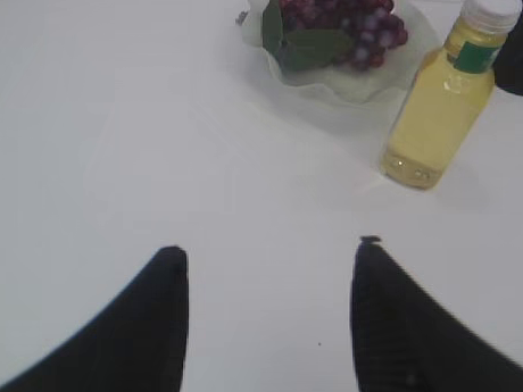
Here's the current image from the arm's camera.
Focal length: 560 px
Prompt: How far must the arm move sideways so the gripper is aligned with the bottle?
Response: My estimate is 149 millimetres to the right.

Prompt: how far do the fingers have to go forward to get to the bottle
Response: Close to 336 millimetres.

